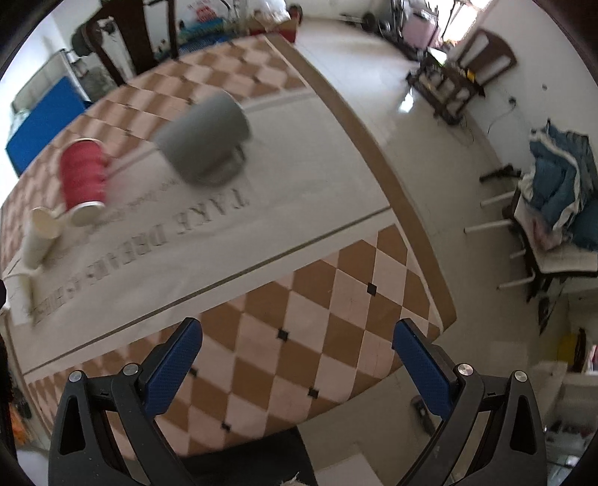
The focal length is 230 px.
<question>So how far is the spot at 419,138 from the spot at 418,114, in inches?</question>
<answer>Best guess: 10.5 in.</answer>
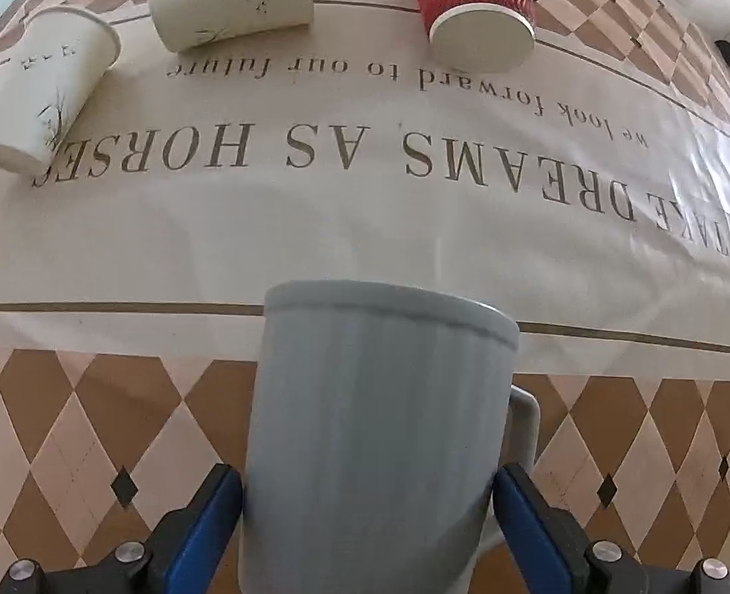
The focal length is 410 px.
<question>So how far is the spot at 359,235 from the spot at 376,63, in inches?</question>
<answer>Best guess: 4.8 in.</answer>
